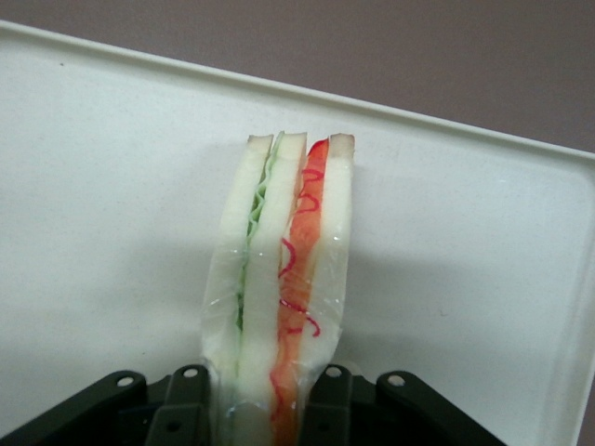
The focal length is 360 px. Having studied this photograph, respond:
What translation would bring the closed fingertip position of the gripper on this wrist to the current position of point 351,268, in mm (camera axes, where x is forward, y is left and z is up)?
(41, -41, 29)

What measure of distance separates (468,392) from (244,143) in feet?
0.654

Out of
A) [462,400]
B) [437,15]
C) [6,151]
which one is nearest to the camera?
[6,151]

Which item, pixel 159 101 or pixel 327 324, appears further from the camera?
pixel 159 101

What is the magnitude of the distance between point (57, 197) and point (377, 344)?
19.1 centimetres

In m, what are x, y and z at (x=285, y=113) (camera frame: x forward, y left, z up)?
(0.194, 0.008, 0.061)

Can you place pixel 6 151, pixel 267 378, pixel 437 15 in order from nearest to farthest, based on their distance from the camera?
pixel 267 378 → pixel 6 151 → pixel 437 15

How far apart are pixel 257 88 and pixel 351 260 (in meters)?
0.107

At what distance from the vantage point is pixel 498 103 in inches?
8.18

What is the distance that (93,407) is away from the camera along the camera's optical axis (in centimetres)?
9.8

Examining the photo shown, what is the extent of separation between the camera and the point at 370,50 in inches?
7.75

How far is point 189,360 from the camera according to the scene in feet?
0.654

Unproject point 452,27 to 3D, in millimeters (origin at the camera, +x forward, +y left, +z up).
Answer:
(201, -85, 113)

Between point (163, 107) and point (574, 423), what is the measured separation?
1.002ft

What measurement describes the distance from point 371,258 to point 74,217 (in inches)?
6.31

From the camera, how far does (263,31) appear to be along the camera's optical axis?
0.622ft

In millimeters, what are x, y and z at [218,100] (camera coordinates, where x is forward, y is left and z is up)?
(189, 43, 67)

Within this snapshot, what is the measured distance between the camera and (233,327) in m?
0.123

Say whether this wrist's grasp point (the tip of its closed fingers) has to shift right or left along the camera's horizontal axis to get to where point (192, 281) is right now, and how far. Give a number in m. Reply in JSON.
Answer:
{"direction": "left", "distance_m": 0.046}

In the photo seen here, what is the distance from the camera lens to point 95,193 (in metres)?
0.186

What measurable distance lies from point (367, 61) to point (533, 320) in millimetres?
183

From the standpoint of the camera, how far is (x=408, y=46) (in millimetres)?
199

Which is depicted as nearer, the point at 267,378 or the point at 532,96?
the point at 267,378

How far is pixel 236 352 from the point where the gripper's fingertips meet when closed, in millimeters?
46

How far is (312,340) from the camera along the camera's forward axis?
4.61 inches

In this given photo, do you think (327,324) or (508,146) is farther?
(508,146)

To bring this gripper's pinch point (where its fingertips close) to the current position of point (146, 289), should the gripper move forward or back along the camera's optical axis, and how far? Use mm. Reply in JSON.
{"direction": "forward", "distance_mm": 30}
